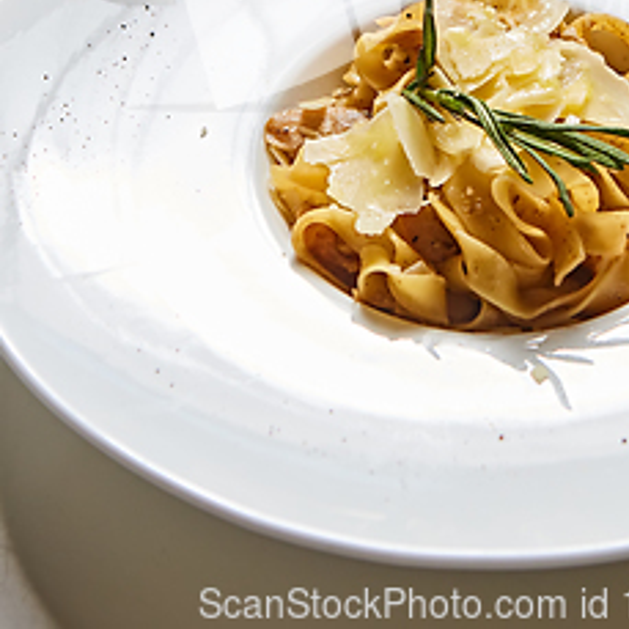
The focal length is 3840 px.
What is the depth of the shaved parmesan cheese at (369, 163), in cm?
98.7
